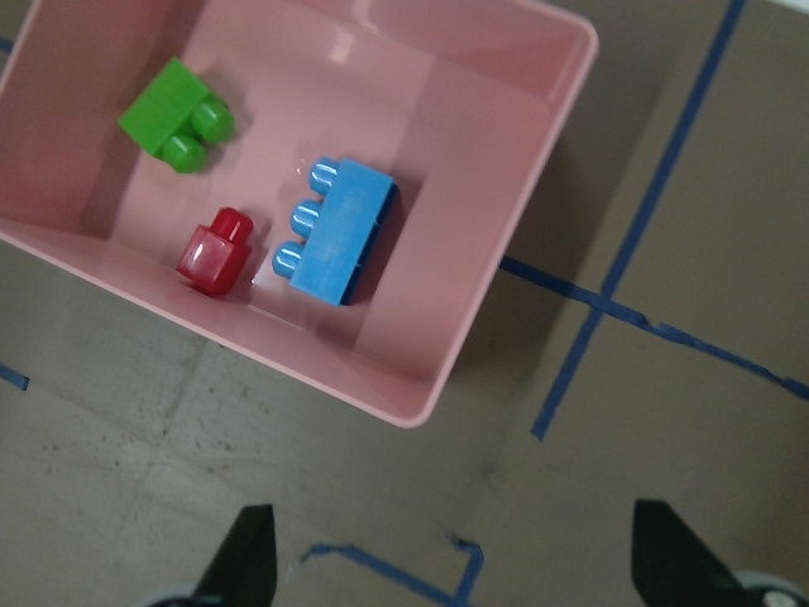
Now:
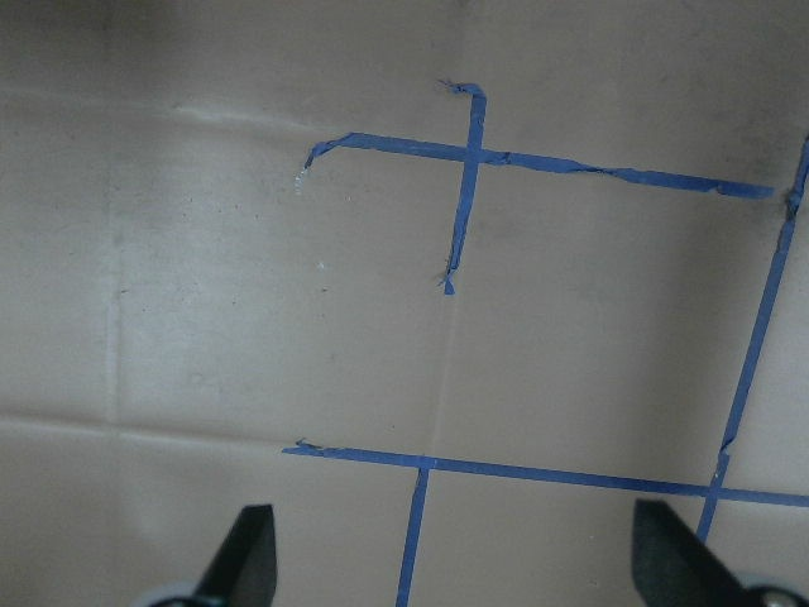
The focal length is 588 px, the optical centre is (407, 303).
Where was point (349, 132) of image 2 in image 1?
[352, 544]
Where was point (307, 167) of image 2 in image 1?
[302, 563]
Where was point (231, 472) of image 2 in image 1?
out of view
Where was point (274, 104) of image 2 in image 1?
[295, 497]
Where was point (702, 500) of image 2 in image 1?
out of view
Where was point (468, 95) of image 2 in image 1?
[470, 552]
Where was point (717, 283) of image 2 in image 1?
out of view
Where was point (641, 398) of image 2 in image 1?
out of view
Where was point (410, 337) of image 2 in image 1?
out of view
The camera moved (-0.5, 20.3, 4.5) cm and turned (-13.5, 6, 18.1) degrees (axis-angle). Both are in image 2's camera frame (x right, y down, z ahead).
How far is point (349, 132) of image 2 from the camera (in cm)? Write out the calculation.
Match in image 1: (352, 544)
Lens distortion: small
Without the rotation = (352, 544) rotated by (13.5, -6, -18.1) degrees = (348, 411)
Shift in y = 411 - 132 = 279 px
Pixels from centre = 411 - 303 = 108 px
Depth = (focal length · move down - pixels from centre · move ahead) / shift = (588 · 20.3 - 108 · 4.5) / 279 = (11936.4 - 486) / 279 = 11450.4 / 279 = 41.0 cm
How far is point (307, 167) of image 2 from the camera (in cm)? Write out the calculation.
Match in image 1: (302, 563)
Lens distortion: small
Without the rotation = (302, 563) rotated by (13.5, -6, -18.1) degrees = (309, 443)
Shift in y = 443 - 167 = 276 px
Pixels from centre = 443 - 303 = 140 px
Depth = (focal length · move down - pixels from centre · move ahead) / shift = (588 · 20.3 - 140 · 4.5) / 276 = (11936.4 - 630) / 276 = 11306.4 / 276 = 41.0 cm
